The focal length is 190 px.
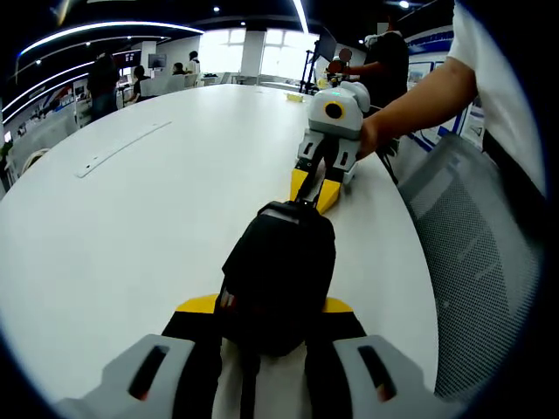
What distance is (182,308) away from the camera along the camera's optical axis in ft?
0.271

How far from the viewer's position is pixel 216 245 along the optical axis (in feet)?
0.529

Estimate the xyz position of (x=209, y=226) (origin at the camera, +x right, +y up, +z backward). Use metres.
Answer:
(-0.063, -0.013, -0.176)

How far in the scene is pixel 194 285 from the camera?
129 mm

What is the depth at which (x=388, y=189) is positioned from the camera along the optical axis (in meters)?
0.303

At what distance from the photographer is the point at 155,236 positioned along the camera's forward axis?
0.154m

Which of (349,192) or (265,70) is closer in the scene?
(349,192)

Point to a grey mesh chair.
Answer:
(479, 262)

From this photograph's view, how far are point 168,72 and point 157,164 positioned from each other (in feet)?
14.129

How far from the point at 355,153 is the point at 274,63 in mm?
5720

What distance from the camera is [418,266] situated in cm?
17.4

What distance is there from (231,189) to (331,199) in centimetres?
12.1

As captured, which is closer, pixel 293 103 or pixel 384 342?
pixel 384 342

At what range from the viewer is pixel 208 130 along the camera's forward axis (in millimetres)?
372

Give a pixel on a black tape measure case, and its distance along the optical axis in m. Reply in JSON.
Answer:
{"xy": [277, 272], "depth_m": 0.068}

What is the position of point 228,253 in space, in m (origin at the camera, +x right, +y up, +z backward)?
(-0.039, -0.035, -0.159)

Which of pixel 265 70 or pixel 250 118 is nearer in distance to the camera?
pixel 250 118

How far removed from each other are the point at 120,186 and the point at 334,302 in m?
0.288

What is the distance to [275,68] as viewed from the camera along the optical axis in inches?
161.98

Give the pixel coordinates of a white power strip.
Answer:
[117, 147]
